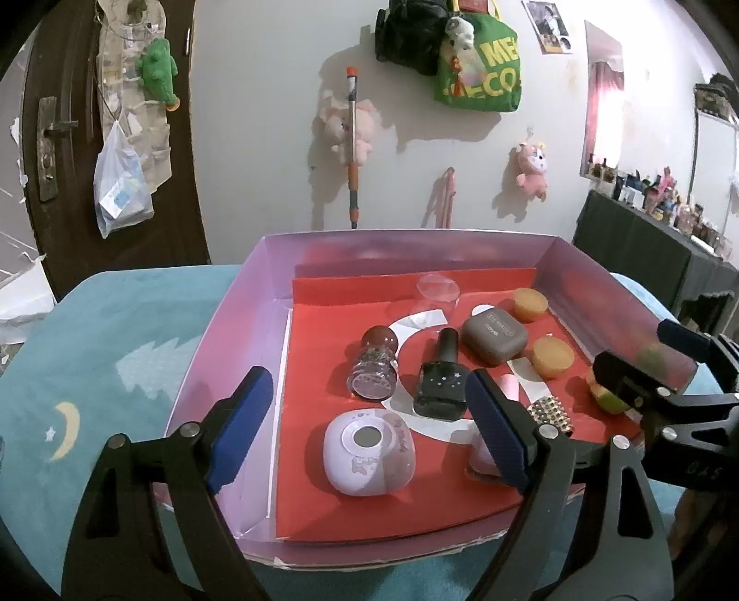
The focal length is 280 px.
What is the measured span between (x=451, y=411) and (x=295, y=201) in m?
1.100

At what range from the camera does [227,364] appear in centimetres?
14.7

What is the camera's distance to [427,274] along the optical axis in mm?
262

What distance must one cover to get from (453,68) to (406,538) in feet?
3.462

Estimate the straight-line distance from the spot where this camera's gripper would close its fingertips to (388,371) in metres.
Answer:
0.044

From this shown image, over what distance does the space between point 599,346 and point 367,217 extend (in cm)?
103.4

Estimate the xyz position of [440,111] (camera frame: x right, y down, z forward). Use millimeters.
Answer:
(279, -697, 899)

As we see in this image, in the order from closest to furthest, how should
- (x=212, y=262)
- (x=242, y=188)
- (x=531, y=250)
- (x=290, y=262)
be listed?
(x=290, y=262) → (x=531, y=250) → (x=242, y=188) → (x=212, y=262)

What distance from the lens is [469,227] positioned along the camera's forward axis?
1.168 meters

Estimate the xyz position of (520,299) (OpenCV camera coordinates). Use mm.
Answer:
(146, 5, 243)

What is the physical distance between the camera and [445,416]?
161 millimetres

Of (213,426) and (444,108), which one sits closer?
(213,426)

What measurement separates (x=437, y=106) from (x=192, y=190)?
105.8 centimetres

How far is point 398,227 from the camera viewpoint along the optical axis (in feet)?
3.838

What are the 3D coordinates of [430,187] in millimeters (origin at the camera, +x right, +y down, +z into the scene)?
(255, -432, 1074)

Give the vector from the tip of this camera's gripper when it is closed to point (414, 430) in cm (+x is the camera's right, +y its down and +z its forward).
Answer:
(2.9, 4.8, 2.8)

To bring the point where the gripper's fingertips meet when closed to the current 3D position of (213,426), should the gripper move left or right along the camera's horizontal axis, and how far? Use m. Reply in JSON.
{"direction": "left", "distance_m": 0.046}

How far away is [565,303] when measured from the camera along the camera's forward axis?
10.19 inches

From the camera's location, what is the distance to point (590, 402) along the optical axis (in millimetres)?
159

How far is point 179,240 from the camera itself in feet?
3.126

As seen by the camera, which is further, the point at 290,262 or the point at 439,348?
the point at 290,262

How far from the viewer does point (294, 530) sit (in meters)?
0.101

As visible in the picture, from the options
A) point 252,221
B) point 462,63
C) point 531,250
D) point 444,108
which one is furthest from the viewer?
point 252,221

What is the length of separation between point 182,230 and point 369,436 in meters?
1.171

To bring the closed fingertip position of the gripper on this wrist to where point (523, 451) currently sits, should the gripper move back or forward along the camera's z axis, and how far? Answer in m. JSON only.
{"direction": "back", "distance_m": 0.069}

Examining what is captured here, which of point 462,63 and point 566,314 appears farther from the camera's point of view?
point 462,63

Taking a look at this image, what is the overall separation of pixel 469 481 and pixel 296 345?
0.159 m
